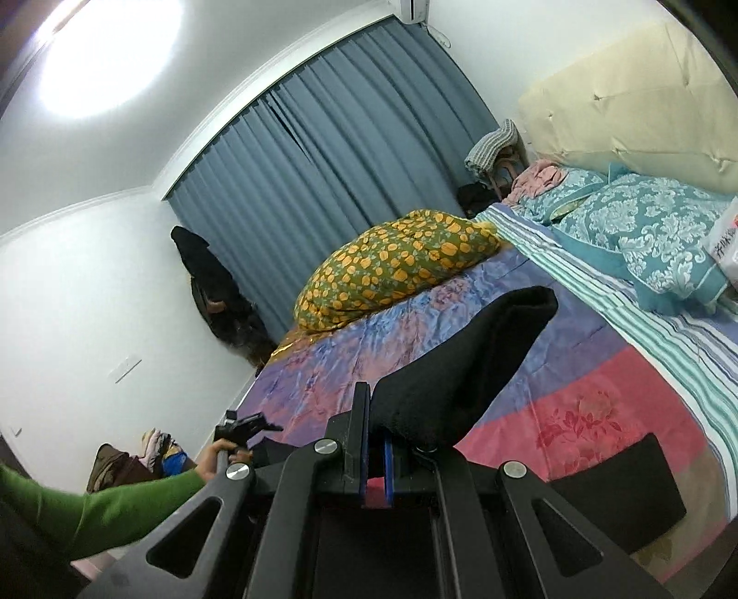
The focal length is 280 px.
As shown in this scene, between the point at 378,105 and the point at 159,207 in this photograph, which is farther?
the point at 159,207

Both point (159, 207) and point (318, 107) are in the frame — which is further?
point (159, 207)

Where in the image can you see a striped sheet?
(623, 295)

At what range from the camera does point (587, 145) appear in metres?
0.71

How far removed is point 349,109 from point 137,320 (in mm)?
2619

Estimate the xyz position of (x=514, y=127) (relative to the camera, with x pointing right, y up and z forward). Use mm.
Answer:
(1091, 1445, 1619)

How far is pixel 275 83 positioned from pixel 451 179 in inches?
76.59

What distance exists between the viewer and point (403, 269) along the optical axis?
3.411ft

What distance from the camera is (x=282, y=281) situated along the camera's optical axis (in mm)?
2808

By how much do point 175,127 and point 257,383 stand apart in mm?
2814

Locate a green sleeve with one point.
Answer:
(92, 507)

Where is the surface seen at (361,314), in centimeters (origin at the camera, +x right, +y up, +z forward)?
(-4.6, 0.6, 118.3)

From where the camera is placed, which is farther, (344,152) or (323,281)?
(344,152)

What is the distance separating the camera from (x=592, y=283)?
1.673 feet

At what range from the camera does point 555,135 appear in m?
0.91

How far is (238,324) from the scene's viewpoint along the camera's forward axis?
259.5 cm

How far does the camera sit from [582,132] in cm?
69.3

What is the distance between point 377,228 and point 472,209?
129.2 cm

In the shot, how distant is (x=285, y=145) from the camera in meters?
2.21
